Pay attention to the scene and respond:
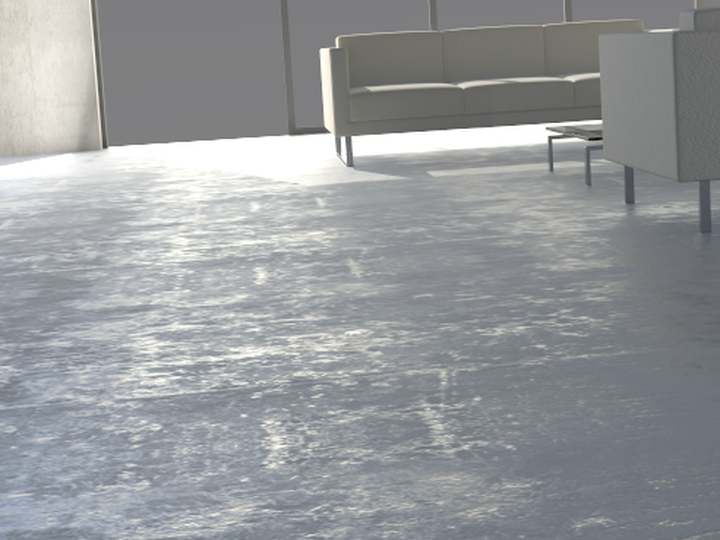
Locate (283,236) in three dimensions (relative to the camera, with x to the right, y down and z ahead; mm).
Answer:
(-249, -111, 4241)

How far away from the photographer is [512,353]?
251 centimetres

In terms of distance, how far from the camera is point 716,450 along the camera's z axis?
188 cm

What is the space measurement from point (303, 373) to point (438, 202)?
2.46 m

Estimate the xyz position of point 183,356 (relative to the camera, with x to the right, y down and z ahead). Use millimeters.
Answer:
(-356, 173, 2674)

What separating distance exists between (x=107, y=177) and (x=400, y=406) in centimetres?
470

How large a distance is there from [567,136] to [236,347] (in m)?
3.29

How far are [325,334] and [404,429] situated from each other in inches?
28.8

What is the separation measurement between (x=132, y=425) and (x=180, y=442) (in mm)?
152

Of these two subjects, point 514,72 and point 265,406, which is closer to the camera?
point 265,406

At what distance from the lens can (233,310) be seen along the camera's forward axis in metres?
3.10

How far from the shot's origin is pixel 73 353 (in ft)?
9.08

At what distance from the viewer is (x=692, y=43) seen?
3663 millimetres

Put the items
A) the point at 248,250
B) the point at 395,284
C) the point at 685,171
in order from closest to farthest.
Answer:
the point at 395,284 → the point at 685,171 → the point at 248,250

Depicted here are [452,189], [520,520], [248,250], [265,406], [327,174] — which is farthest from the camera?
[327,174]

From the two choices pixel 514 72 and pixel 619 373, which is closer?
pixel 619 373

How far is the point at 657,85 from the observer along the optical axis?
12.6 feet

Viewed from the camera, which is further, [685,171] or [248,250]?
[248,250]

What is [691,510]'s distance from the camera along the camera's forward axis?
166 cm

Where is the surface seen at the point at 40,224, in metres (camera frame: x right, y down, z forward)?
(-1.20, -0.17, 4.94)

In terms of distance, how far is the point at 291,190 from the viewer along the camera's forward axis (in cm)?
554

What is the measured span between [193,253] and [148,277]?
1.23 feet

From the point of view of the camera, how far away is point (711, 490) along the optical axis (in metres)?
1.72
